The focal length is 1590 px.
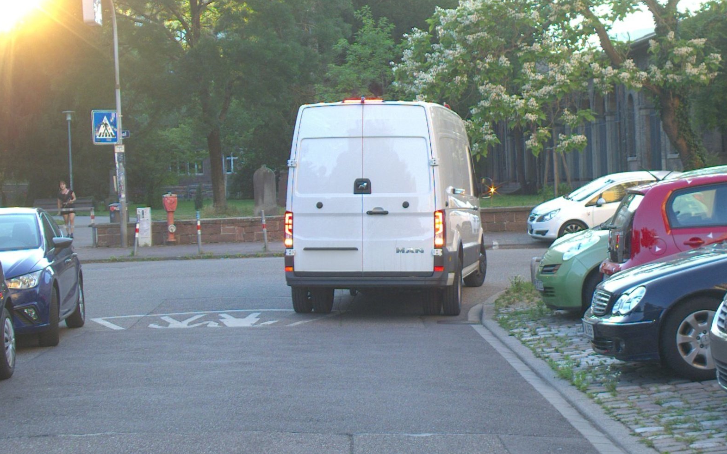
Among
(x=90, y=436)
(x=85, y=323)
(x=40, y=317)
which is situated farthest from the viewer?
(x=85, y=323)

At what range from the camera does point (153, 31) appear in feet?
210

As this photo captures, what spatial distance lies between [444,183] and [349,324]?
2048 mm

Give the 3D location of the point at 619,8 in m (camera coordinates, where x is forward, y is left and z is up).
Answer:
(39.75, -6.43, 5.44)

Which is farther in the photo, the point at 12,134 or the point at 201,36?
the point at 12,134

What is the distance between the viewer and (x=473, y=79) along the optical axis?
35960 millimetres

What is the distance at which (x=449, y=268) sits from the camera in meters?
18.1

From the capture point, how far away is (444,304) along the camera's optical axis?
19.0m

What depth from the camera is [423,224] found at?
59.4 feet

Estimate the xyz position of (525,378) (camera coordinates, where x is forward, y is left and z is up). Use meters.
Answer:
(13.53, -1.38, -1.28)

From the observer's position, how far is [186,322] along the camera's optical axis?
61.9 feet

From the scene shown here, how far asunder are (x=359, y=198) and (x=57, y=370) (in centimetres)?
513

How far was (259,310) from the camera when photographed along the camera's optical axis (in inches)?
796

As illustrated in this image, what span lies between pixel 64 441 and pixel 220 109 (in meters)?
49.6

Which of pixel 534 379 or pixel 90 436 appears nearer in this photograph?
pixel 90 436

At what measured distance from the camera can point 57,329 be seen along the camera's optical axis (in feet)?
50.7

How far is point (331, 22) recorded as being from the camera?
197 ft

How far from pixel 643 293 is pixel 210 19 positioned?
47.9m

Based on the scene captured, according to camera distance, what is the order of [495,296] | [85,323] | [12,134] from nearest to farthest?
[85,323] → [495,296] → [12,134]

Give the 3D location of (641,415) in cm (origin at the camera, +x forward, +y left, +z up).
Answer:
(1108, -193, -131)

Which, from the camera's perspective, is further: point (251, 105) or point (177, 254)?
point (251, 105)

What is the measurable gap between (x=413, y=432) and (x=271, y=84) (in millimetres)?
44208

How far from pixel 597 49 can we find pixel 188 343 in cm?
2513
